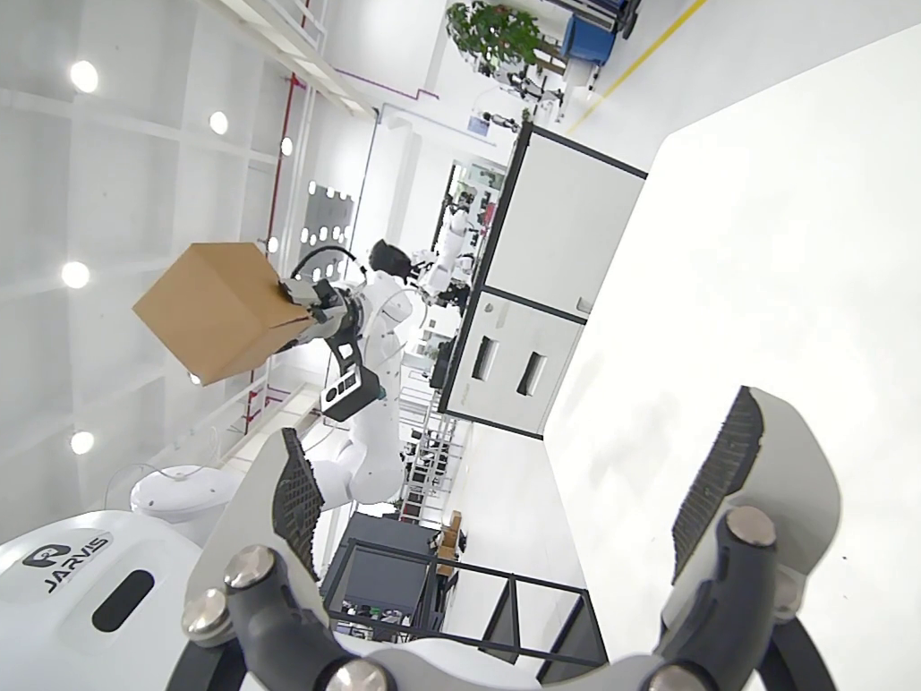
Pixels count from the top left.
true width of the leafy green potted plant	0.67 m
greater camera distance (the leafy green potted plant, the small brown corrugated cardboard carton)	the leafy green potted plant
